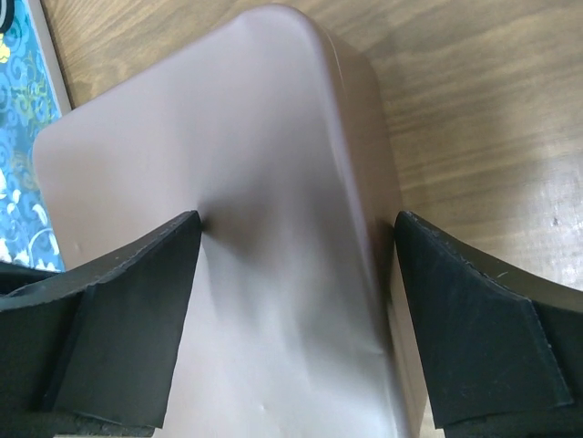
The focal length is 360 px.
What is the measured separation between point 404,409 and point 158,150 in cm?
14.5

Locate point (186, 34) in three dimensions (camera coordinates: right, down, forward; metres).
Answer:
(-0.070, -0.121, 0.228)

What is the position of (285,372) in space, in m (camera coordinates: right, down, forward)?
(-0.004, 0.062, 0.148)

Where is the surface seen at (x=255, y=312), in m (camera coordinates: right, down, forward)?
(-0.017, 0.037, 0.148)

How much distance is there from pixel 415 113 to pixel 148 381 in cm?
15.6

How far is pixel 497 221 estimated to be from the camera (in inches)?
6.30

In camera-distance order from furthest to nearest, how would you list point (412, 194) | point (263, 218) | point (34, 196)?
point (34, 196), point (412, 194), point (263, 218)

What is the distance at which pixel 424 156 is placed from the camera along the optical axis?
17.1 cm

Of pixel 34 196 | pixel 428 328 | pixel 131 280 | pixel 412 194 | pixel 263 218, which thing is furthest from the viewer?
pixel 34 196

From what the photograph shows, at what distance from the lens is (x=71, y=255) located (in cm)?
19.8

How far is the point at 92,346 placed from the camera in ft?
0.241

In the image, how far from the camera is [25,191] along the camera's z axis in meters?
0.305

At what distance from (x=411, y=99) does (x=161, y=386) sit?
160 millimetres

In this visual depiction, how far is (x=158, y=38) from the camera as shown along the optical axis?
0.238 metres

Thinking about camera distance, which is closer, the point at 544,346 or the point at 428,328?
the point at 544,346

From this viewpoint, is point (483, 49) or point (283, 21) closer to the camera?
point (283, 21)

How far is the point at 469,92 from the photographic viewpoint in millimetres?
161

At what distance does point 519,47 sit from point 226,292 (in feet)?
0.540

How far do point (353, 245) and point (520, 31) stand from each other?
12.1cm

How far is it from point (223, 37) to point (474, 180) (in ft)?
0.409

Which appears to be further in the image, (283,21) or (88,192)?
(88,192)

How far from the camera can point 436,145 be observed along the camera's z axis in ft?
0.553

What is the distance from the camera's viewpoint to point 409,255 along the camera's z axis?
0.413 feet
